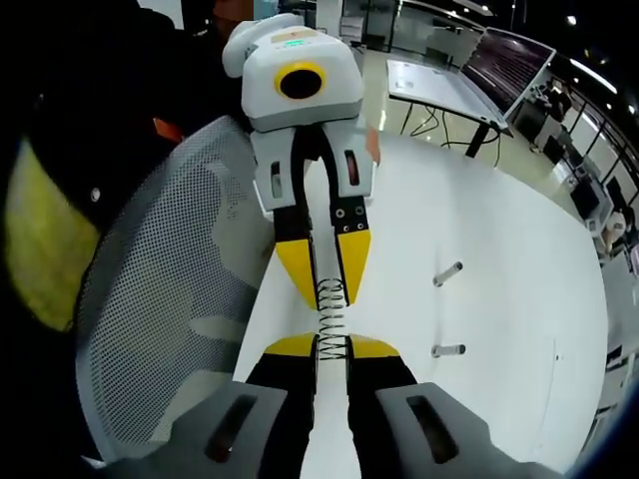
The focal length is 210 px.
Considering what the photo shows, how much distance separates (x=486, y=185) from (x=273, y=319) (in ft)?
1.69

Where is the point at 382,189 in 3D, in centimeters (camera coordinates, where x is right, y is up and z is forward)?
(9.5, 9.4, 35.0)

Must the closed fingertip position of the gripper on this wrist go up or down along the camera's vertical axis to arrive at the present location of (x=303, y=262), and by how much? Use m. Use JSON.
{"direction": "up", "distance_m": 0.050}

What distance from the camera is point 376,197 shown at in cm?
34.0

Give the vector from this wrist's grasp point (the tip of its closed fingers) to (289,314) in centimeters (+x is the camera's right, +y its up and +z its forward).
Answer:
(-5.1, -2.5, 11.9)

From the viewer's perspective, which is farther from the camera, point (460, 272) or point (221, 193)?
point (460, 272)

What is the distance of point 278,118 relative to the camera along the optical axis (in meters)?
0.11

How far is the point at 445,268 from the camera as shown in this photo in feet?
0.91

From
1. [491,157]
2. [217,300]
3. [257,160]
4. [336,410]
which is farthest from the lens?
[491,157]

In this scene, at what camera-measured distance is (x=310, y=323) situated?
24.0cm

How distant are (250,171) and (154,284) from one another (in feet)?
0.60

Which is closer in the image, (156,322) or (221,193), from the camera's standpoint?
(156,322)

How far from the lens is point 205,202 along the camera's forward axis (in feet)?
0.68

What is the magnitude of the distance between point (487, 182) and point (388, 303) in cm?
40.1

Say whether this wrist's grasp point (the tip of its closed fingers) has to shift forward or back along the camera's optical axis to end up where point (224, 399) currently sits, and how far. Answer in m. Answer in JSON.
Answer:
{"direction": "back", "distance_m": 0.079}

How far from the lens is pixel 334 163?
13.0 centimetres

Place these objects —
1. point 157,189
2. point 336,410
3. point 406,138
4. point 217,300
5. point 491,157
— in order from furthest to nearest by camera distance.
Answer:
1. point 491,157
2. point 406,138
3. point 217,300
4. point 336,410
5. point 157,189

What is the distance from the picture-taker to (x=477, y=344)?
8.63 inches

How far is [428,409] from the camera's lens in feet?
0.14

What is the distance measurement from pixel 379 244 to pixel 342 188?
181 millimetres

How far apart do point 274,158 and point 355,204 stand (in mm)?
62

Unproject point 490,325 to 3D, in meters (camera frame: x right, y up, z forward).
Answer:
(0.246, -0.124, 0.231)

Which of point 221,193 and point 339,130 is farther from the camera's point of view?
point 221,193

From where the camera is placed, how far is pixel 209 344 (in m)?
0.22

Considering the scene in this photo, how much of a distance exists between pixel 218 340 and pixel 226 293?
0.222 feet

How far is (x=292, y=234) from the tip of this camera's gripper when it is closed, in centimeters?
7.3

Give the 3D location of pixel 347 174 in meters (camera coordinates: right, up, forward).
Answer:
(0.013, 0.044, 0.130)
